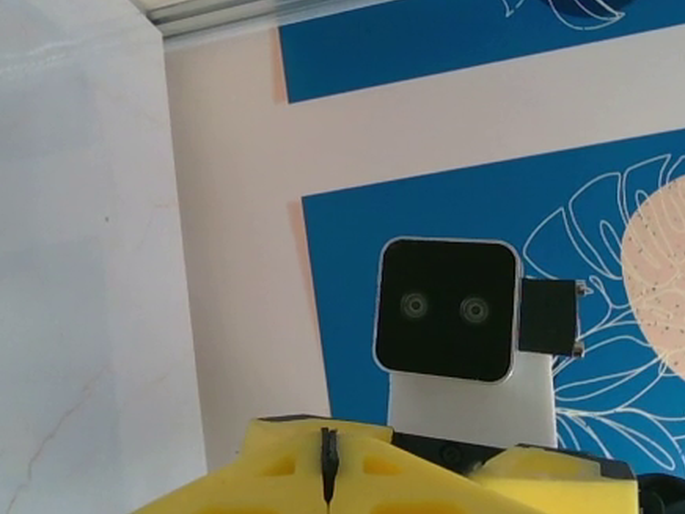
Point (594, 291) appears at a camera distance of 64 cm.
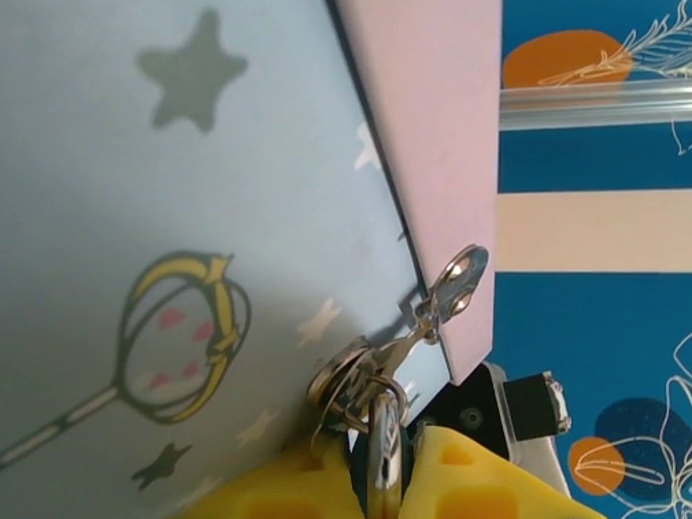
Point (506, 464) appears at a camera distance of 8 cm.
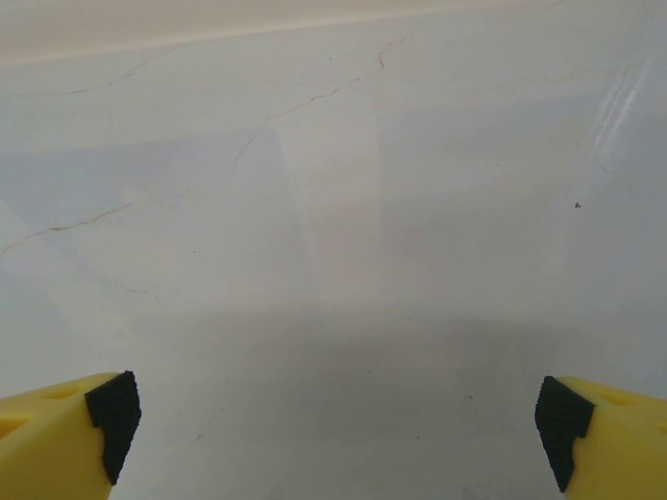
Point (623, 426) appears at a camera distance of 7 cm.
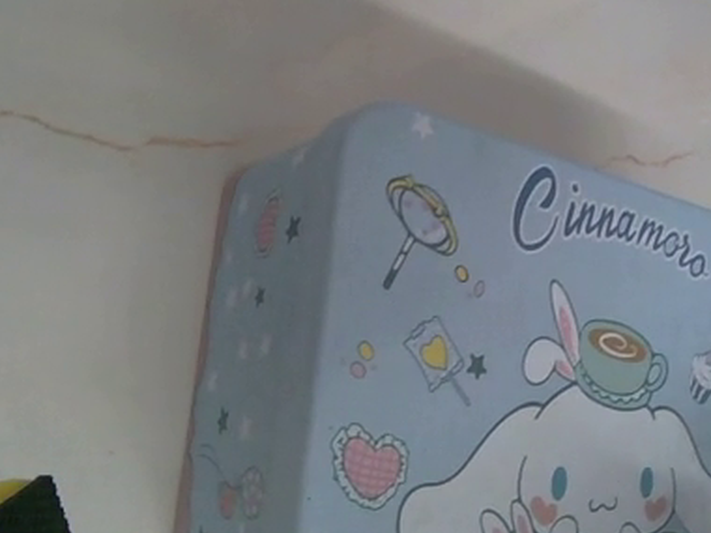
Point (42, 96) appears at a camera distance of 20 cm.
